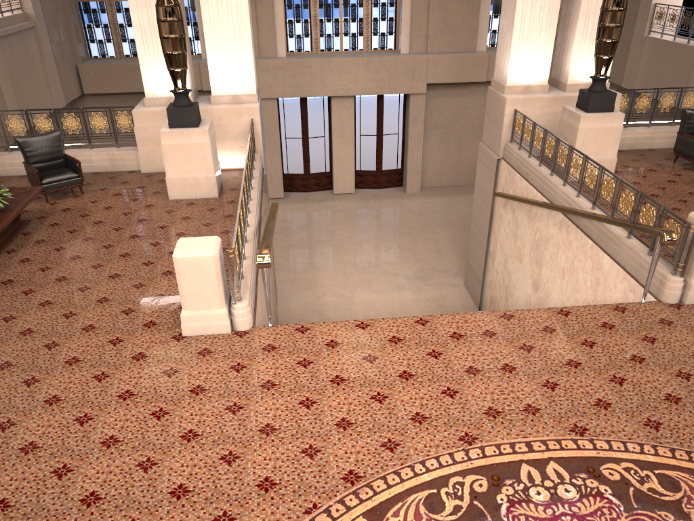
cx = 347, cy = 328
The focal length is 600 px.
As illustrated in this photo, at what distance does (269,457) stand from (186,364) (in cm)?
140

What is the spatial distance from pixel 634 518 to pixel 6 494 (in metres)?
4.02

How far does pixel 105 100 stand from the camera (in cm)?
1574

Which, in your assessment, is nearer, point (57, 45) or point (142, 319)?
point (142, 319)

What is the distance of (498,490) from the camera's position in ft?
12.8

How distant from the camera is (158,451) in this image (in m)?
4.24

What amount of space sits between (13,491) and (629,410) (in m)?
4.42

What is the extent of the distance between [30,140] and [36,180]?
625mm

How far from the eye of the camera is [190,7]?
595 inches

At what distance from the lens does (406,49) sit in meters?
15.6

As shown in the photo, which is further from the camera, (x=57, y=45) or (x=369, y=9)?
(x=369, y=9)

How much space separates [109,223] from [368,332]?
4285 millimetres

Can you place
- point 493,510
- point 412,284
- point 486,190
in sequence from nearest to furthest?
point 493,510, point 486,190, point 412,284

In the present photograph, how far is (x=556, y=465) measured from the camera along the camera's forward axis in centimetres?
409

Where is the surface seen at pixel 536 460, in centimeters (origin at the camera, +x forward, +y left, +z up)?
(413, -131, -91)

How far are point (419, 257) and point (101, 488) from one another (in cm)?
1065

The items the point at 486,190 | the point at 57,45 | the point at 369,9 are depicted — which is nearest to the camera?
the point at 486,190

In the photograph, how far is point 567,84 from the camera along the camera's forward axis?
983 cm

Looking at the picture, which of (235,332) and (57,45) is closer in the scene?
(235,332)

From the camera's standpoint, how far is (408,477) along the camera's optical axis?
401 cm

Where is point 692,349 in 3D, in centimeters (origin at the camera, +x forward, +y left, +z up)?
(523, -302, -18)

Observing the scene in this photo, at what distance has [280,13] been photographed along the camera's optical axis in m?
14.9

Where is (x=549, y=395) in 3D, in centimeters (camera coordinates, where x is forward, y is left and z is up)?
(472, -160, -52)
